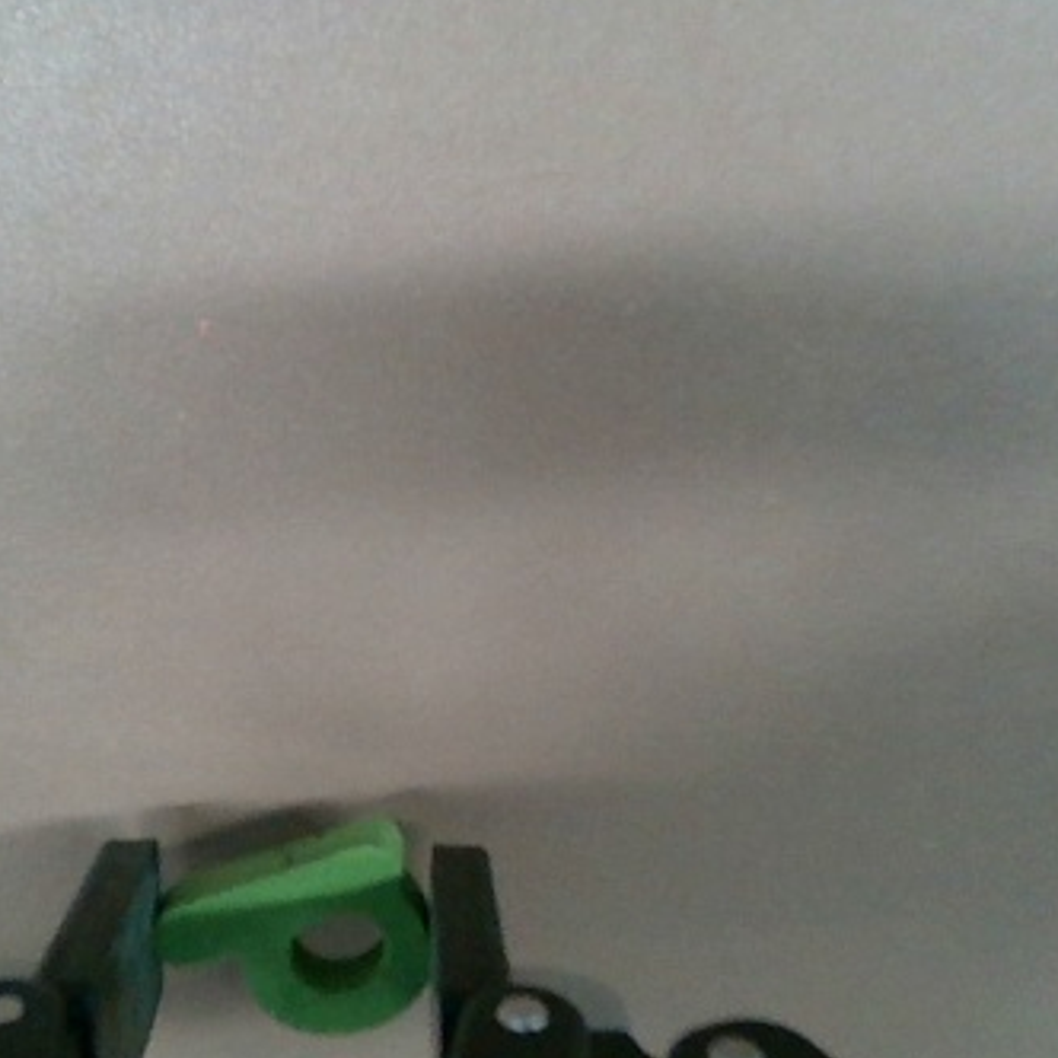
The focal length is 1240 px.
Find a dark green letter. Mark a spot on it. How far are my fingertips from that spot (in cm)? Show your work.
Where the fingertips would meet: pixel (299, 919), depth: about 16.4 cm
Dark green letter: pixel (297, 928), depth: about 15.3 cm
Forward = object depth - fingertip depth = 15.3 - 16.4 = -1.1 cm
Right of the fingertips: about 0.1 cm
Down from the fingertips: about -0.3 cm
Total distance = sqrt(forward^2 + right^2 + down^2) = sqrt((-1.1)^2 + 0.1^2 + (-0.3)^2) = 1.1 cm
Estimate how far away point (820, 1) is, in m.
0.15
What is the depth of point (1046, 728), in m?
0.17
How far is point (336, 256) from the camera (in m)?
0.15
